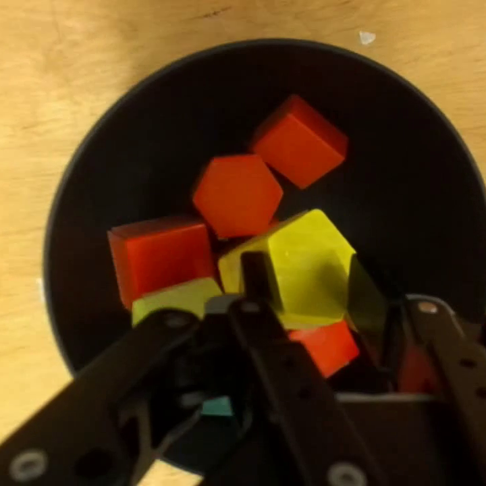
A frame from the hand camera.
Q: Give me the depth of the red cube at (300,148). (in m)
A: Looks like 0.209 m.
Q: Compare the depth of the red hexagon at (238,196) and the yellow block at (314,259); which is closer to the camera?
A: It's the yellow block.
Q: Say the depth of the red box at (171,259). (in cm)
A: Its depth is about 19.7 cm.
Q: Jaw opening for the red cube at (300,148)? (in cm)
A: It's about 3.5 cm across.
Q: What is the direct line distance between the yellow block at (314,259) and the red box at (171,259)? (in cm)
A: My estimate is 5.9 cm.
